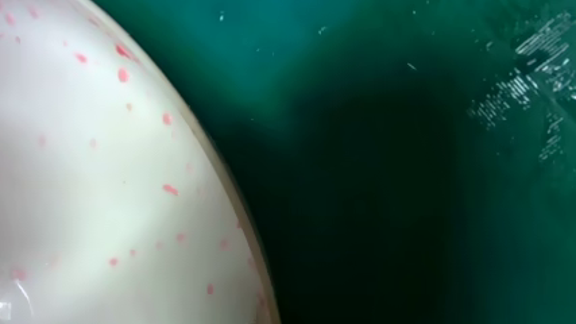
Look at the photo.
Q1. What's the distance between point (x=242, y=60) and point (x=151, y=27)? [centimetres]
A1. 2.3 cm.

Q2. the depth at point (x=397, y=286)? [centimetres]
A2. 9.0 cm.

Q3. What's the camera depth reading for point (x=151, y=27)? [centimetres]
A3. 10.0 cm.

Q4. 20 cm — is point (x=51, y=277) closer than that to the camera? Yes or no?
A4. Yes.

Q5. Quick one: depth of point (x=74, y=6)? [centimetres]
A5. 10.3 cm.

